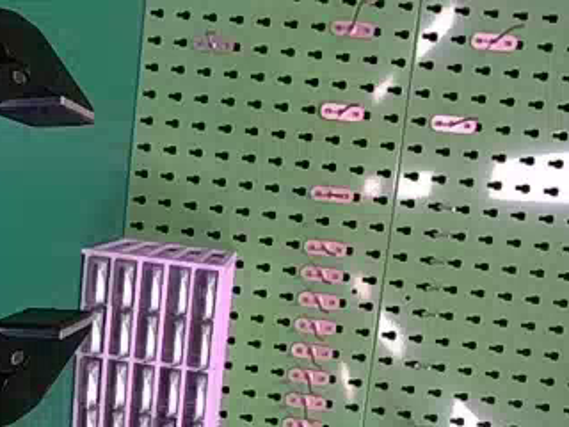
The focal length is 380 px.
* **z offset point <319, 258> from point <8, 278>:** 0.320 m
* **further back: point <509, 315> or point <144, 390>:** point <509, 315>
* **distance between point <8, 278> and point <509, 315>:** 0.798 m
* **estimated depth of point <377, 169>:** 0.711 m
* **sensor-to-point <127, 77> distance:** 0.650 m
